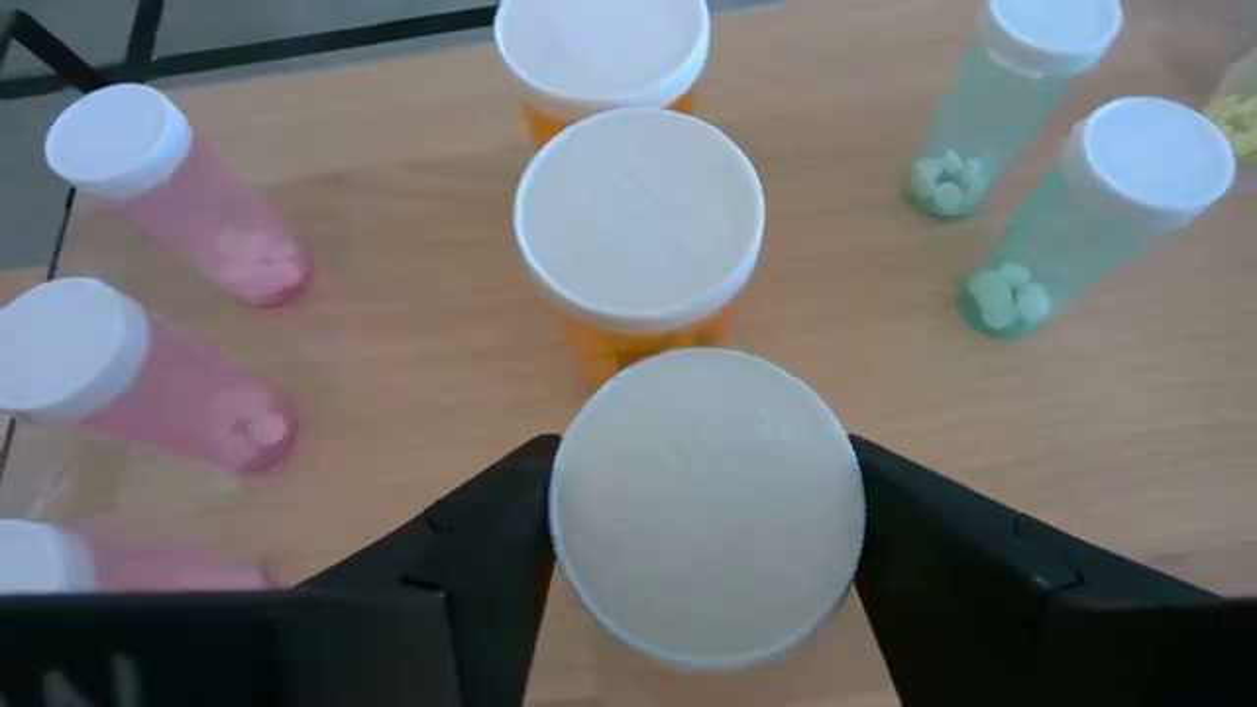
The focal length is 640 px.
Provide the 3D position vector of the small greenish bottle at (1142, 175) in the camera's frame, axes x right, y down, z forward, in centimetres. (9.6, -3.5, 11.9)
